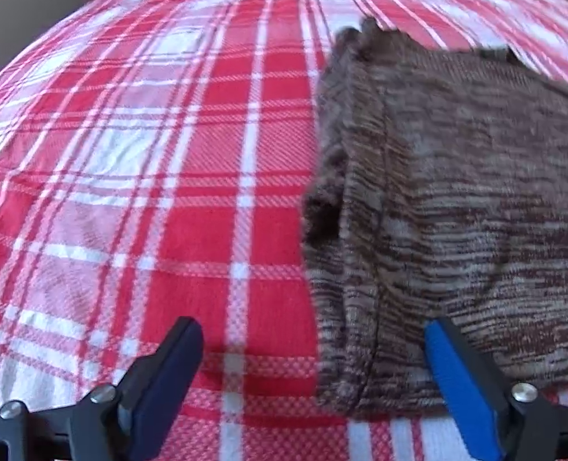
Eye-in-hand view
the surface at column 544, row 127 distance from the surface at column 270, row 383 (mm)	211
the surface at column 208, row 69–the surface at column 367, row 288 distance (mm)	221
the surface at column 367, row 288 distance to camera (mm)	116
viewer distance to the surface at column 270, row 383 (mm)	111
range to the surface at column 44, row 359 (mm)	112
